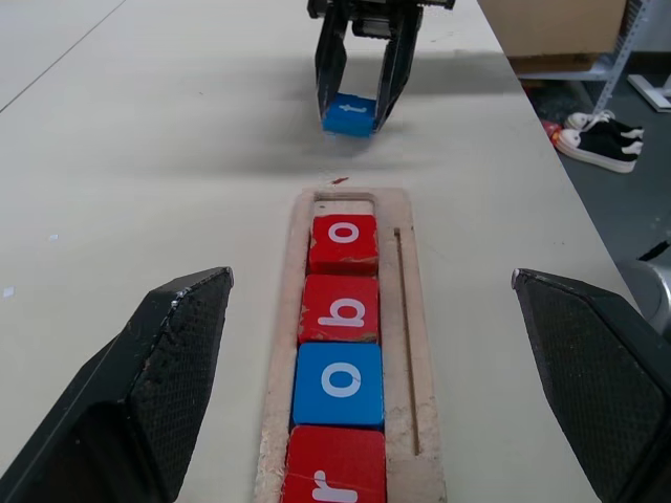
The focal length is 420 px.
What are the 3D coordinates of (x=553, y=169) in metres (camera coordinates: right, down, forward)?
(0.133, -0.051, 0.251)

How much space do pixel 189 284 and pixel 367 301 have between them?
0.101m

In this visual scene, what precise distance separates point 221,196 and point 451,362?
150 mm

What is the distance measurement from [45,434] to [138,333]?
0.059 feet

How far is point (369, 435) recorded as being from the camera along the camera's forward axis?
0.134 metres

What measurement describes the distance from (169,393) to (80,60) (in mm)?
396

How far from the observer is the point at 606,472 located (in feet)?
0.224

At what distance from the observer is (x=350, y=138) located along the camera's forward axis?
270 mm

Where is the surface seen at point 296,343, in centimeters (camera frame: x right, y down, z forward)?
(-1.5, 3.6, 16.3)

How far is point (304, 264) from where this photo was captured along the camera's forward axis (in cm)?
19.3

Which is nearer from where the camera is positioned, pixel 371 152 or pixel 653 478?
pixel 653 478

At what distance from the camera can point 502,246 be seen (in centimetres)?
20.6

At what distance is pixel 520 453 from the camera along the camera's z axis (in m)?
0.139

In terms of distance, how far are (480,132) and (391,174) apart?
0.079 m

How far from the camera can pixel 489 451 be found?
0.459 feet

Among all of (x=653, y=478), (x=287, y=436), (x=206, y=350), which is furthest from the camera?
(x=287, y=436)

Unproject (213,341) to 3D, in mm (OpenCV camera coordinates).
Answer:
(-26, 19, 89)

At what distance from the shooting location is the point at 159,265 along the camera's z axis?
199 millimetres

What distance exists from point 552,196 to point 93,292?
0.795 ft

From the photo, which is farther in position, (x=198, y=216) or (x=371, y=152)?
(x=371, y=152)

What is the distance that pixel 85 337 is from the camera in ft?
0.563

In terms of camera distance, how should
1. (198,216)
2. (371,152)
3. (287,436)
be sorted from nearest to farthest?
(287,436) → (198,216) → (371,152)

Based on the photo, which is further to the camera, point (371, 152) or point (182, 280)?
point (371, 152)
